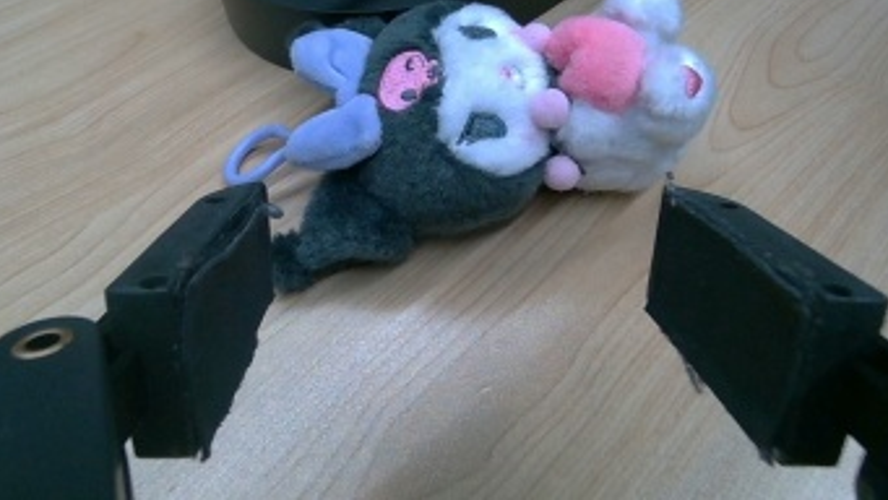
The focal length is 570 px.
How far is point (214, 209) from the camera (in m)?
0.09
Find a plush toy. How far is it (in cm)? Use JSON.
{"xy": [639, 84], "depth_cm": 14.5}
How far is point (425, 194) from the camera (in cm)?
14.8
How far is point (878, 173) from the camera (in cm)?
17.8
